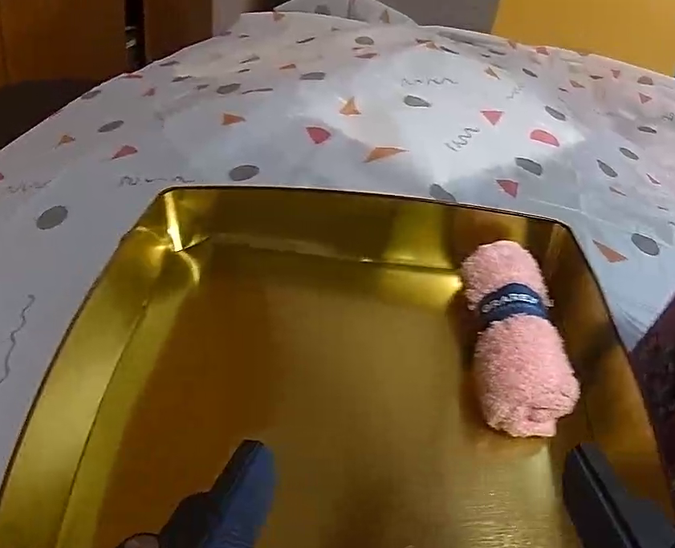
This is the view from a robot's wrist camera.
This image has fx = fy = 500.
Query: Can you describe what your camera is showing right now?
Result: A pink rolled towel with a dark blue band lies at the right side of a shiny gold tray, with a white patterned cloth behind it and dark gripper fingers at the bottom edge.
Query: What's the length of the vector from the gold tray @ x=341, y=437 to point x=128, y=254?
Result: ~6.4 in.
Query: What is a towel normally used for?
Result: Drying or wiping things
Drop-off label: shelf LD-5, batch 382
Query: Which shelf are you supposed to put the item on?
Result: It should go on shelf LD-5.
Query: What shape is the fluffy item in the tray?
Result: A cylinder, like a roll
